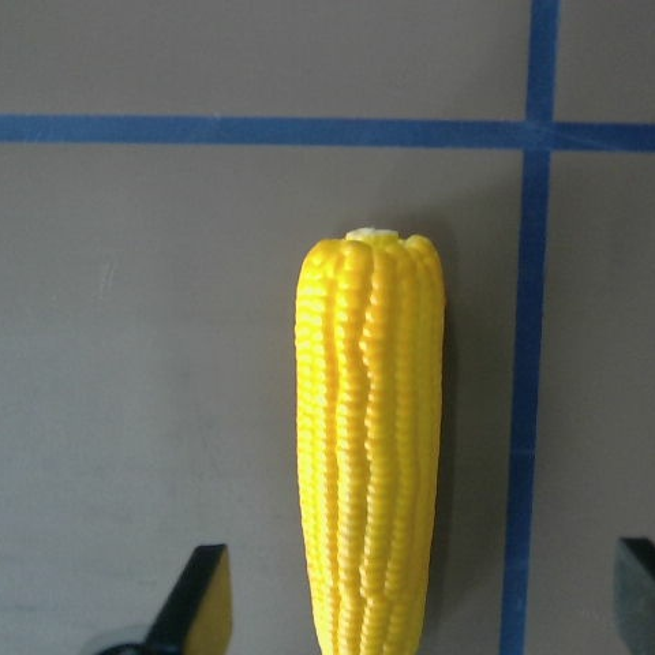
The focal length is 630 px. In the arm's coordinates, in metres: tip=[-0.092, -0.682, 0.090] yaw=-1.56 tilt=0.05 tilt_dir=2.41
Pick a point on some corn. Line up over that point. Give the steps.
Corn: at (369, 324)
Going straight down, the gripper lands at: (411, 494)
Offset right in the picture ≈ -0.012 m
Offset up in the picture ≈ 0.055 m
Picture right, in the arm's axes = (cos(yaw), sin(yaw)) = (cos(-1.56), sin(-1.56)) = (0.011, -1.000)
Picture up, in the arm's axes = (-sin(yaw), cos(yaw)) = (1.000, 0.011)
Move = offset right * picture right + offset up * picture up = -0.012 * (0.011, -1.000) + 0.055 * (1.000, 0.011) = (0.055, 0.013) m
Goal = tip + move = (-0.092, -0.682) + (0.055, 0.013) = (-0.037, -0.669) m
Distance to move = sqrt(0.055^2 + 0.013^2) = 0.057 m
Lined up already (within 0.02 m)? 0.057 >= 0.02, so no
